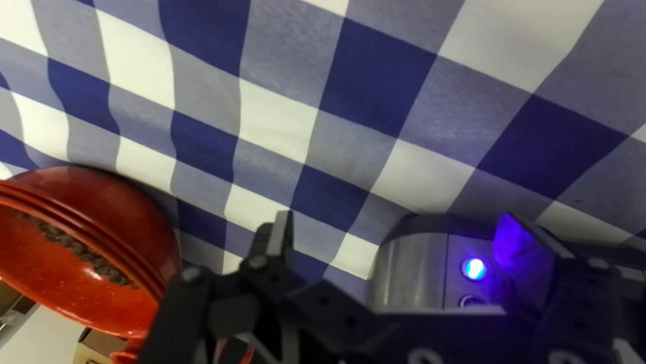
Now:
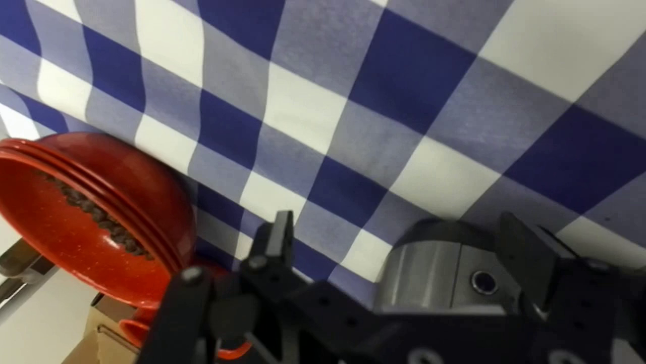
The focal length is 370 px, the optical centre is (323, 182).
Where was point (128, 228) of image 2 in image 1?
[109, 258]
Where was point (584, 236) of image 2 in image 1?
[560, 219]
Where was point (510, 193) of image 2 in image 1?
[487, 185]
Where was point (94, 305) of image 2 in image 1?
[81, 341]
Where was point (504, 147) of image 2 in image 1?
[474, 141]
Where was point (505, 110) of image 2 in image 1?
[471, 106]
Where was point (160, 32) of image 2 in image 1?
[127, 58]
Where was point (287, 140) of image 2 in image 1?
[265, 154]
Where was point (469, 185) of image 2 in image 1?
[445, 181]
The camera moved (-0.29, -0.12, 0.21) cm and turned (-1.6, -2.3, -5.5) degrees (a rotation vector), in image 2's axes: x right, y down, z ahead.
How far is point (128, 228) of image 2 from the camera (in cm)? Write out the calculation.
Match in image 1: (109, 258)
Lens distortion: small
Corrected for the turn = (109, 258) rotated by (1.6, 2.3, 5.5) degrees = (124, 226)
Shift in x = 124 - 128 = -4 px, too small to triangulate
Estimated depth ~ 22.0 cm
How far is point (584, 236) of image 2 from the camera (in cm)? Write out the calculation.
Match in image 1: (560, 219)
Lens distortion: small
Corrected for the turn = (560, 219) rotated by (1.6, 2.3, 5.5) degrees = (576, 233)
Shift in x = 576 - 584 = -8 px, too small to triangulate
Estimated depth ~ 18.0 cm
